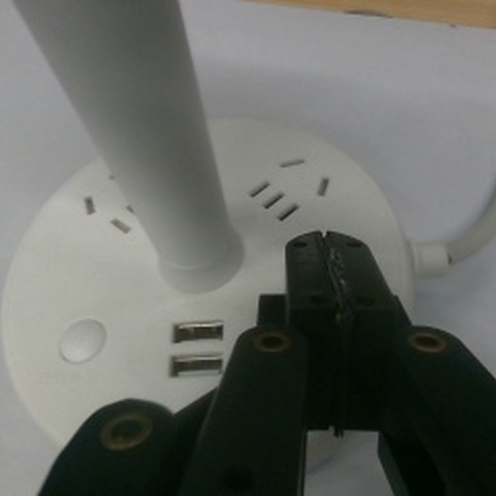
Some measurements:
**Question:** For a two-finger grasp, how wide is the round button? Reply in plain English.
**Answer:** About 1.2 centimetres, judging by the image.

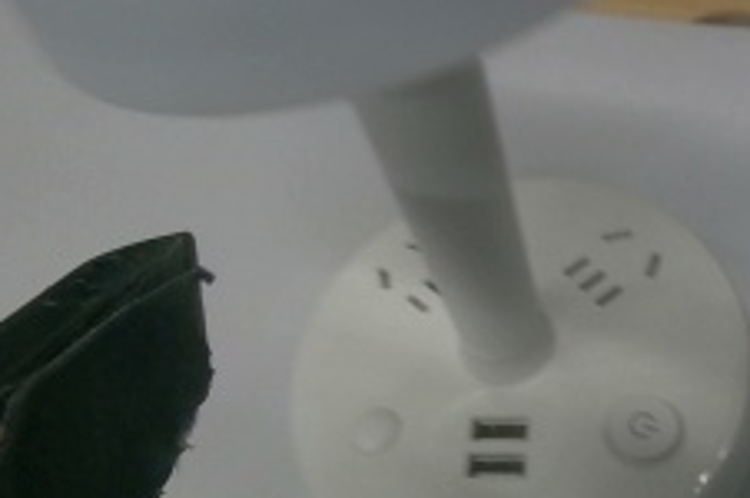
**Question:** For a two-finger grasp, how wide is the power button near 642,423? Reply in plain English.
**Answer:** About 1.6 centimetres, judging by the image.

